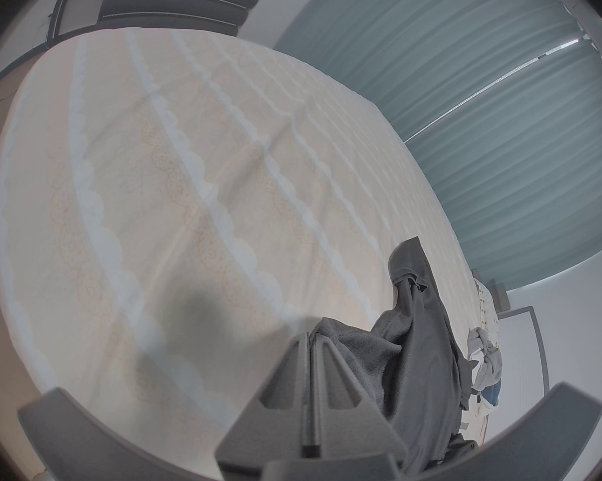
Operator: Point [401, 124] is less than 200 centimetres from camera, true? Yes or no?
Robot: yes
Operator: depth from camera for point [297, 129]
Report lengths in cm.
Robot: 22.4
Operator: What's farther from the viewpoint: point [376, 251] or point [326, 131]?
Robot: point [326, 131]
Operator: how far past point [300, 155] is point [341, 162], depth-wise
Report lengths in cm.
Robot: 5.7
Operator: Point [272, 96]: more than 11 centimetres from the lens or not? Yes or no?
Robot: yes
